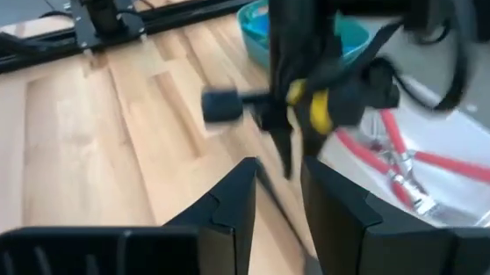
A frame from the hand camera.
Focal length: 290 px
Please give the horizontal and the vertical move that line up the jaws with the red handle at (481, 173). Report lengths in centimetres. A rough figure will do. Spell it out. right by twenty-three centimetres, down by ten centimetres
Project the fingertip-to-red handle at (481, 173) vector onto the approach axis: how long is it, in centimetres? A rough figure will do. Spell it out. seventeen centimetres
